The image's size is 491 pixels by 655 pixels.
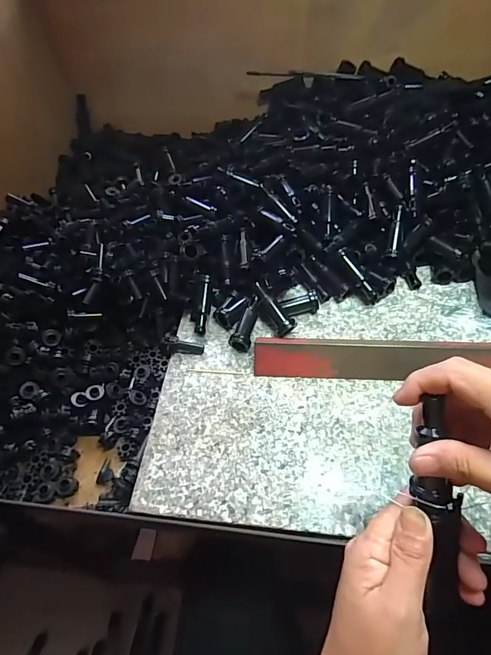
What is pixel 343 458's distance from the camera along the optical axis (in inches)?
14.50

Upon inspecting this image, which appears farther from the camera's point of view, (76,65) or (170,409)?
(76,65)

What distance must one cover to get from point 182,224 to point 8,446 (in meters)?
0.312

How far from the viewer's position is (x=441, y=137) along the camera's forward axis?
526 mm

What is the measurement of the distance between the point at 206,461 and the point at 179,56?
2.012ft

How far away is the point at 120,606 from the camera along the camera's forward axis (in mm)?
959

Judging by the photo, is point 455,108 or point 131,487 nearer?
point 131,487

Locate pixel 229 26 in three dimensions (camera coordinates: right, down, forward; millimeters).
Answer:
(-23, -437, 585)

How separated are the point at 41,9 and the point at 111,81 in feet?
0.406

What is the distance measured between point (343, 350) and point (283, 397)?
3.25 inches

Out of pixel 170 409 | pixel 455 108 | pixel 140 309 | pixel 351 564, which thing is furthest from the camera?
pixel 455 108

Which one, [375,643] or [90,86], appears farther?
[90,86]

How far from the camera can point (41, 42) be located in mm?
599

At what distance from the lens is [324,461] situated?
1.209 feet

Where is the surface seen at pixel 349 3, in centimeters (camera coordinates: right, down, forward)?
(13.8, -43.1, 53.5)

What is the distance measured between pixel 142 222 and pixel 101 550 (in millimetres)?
854

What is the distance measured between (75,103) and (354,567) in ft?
2.507

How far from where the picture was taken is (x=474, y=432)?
0.798ft

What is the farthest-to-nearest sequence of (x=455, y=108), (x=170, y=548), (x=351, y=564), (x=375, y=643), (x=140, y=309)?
(x=170, y=548) > (x=455, y=108) > (x=140, y=309) > (x=351, y=564) > (x=375, y=643)

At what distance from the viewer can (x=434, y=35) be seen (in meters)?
0.630

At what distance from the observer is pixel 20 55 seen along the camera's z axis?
55.6 cm

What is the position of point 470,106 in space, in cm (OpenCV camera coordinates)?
(30.9, -30.4, 55.3)

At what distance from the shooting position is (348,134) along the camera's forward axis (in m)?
0.539
